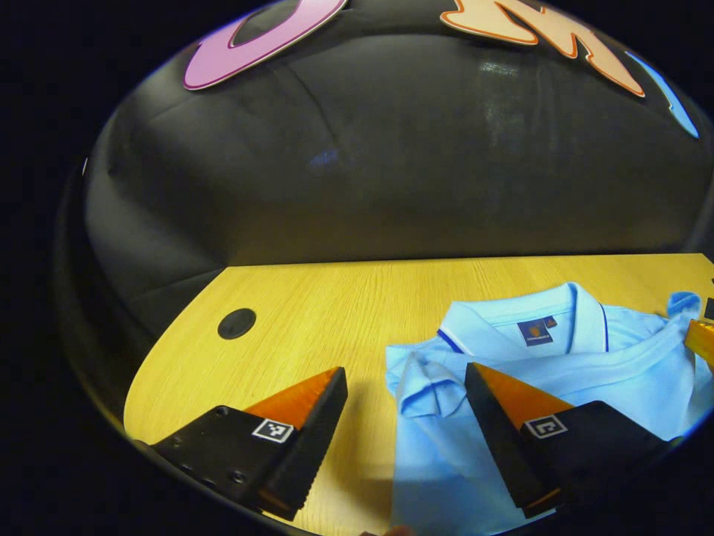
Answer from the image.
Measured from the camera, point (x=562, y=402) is 0.06 metres away.
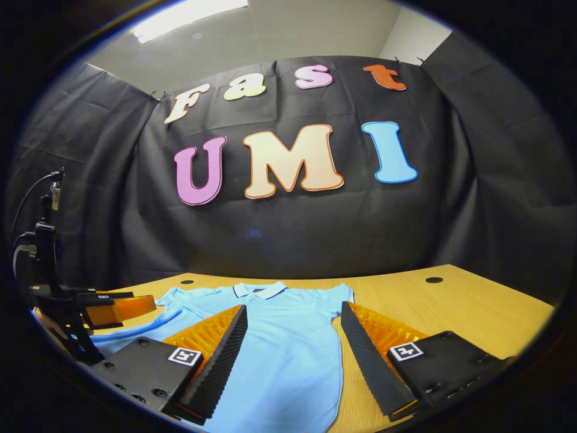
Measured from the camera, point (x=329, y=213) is 0.63 metres away.
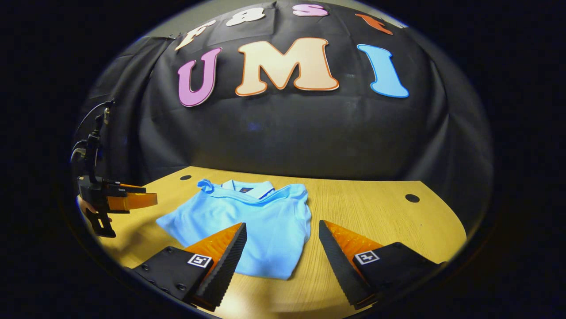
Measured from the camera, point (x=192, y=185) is 0.44 metres away.
